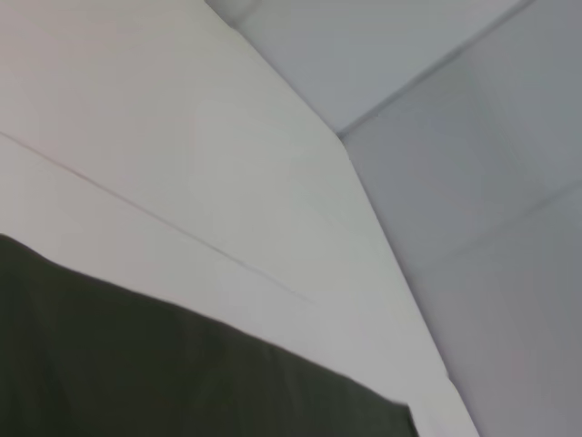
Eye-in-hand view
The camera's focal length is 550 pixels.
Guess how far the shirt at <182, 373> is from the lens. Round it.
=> 35 cm
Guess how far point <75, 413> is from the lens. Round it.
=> 27 cm
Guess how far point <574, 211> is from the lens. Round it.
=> 91 cm
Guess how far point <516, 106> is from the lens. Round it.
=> 102 cm
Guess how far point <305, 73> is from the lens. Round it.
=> 110 cm
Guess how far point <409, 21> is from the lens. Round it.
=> 105 cm
